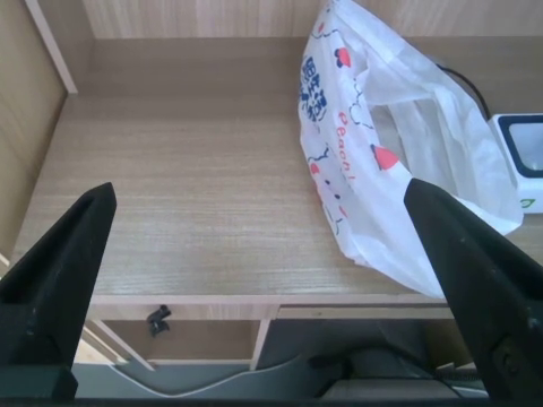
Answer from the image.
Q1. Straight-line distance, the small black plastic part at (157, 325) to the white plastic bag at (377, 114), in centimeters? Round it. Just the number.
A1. 42

